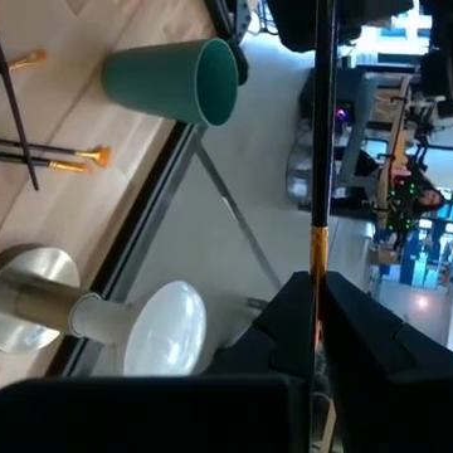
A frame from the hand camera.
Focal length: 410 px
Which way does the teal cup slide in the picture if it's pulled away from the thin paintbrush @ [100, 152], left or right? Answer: Right
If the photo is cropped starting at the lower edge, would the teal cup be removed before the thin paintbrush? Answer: No
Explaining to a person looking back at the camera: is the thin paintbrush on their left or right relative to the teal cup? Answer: Right
